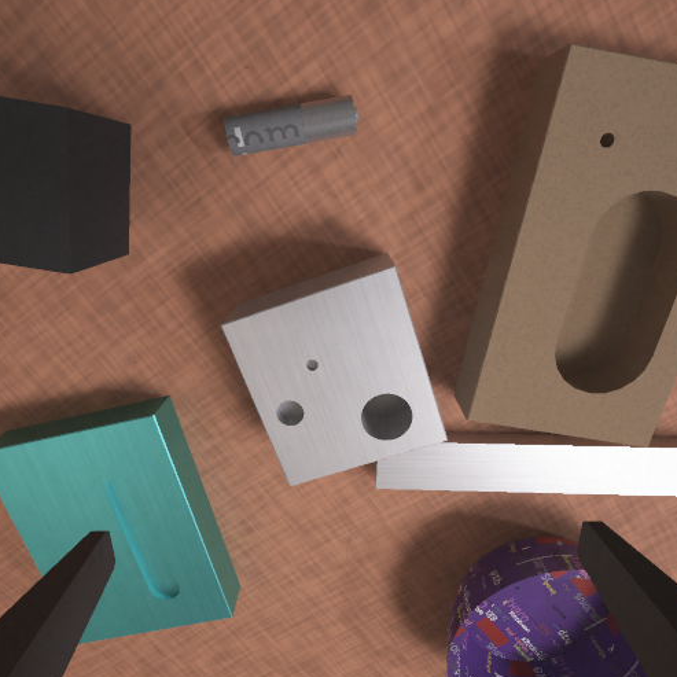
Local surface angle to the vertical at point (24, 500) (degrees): 90 deg
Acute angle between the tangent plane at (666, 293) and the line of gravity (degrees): 0 deg
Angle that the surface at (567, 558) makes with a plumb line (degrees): 13 deg
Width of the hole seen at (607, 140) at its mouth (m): 0.005 metres
